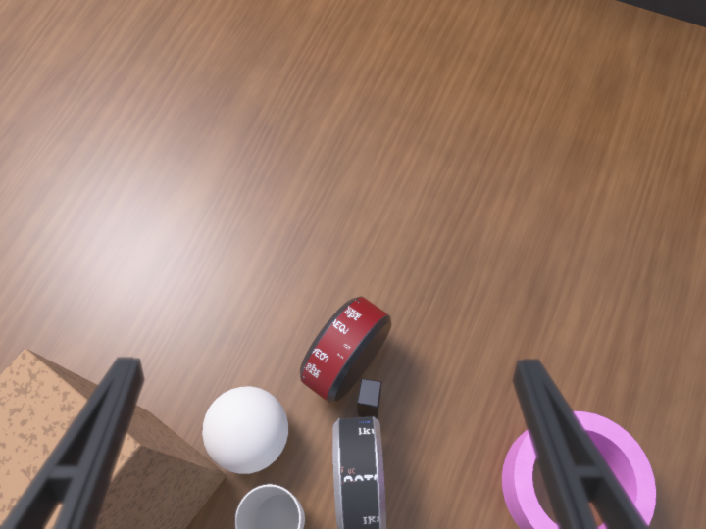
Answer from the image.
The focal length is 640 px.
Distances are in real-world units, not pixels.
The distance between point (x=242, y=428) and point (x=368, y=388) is 9.8 centimeters.
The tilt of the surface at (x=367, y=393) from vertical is 90 degrees.
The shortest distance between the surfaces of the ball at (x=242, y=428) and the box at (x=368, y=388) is 5.6 centimeters.
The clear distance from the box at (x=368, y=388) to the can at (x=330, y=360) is 0.9 centimeters.
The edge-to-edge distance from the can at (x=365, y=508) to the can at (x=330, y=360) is 1.5 centimeters.
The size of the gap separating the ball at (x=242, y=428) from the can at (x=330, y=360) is 2.4 centimeters.
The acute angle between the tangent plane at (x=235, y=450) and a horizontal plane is 35 degrees.
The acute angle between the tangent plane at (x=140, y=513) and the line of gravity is 0 degrees.
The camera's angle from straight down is 22 degrees.
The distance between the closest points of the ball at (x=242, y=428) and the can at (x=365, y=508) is 3.7 centimeters.
